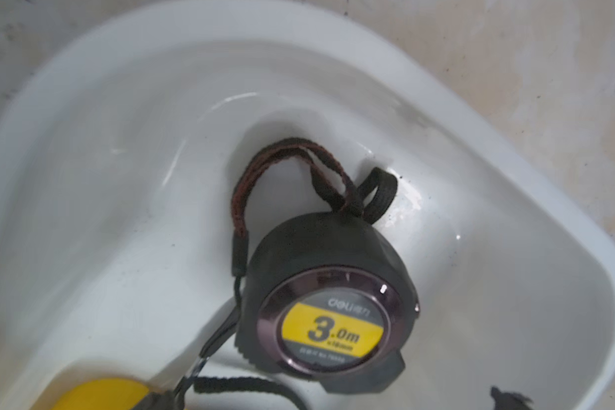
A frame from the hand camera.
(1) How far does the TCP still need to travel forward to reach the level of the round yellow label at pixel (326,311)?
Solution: 17 mm.
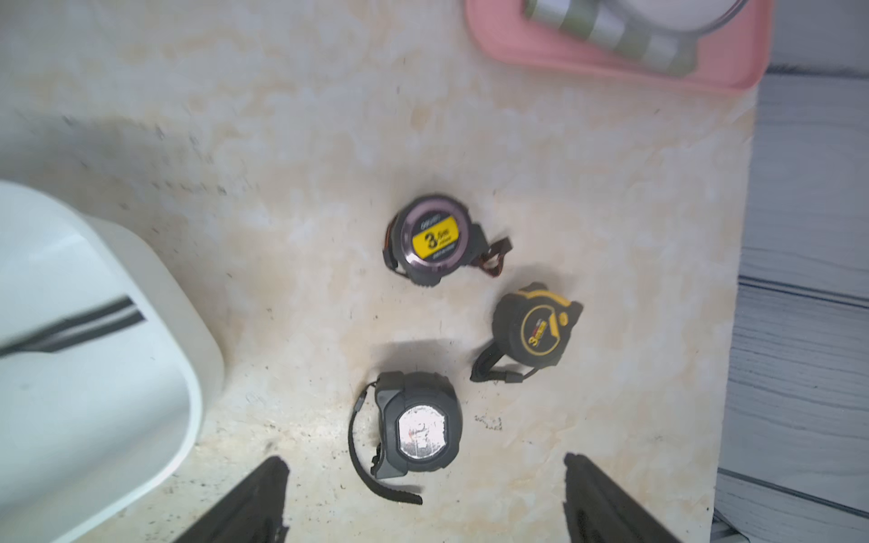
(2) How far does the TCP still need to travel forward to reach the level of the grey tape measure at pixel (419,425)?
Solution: 92 mm.
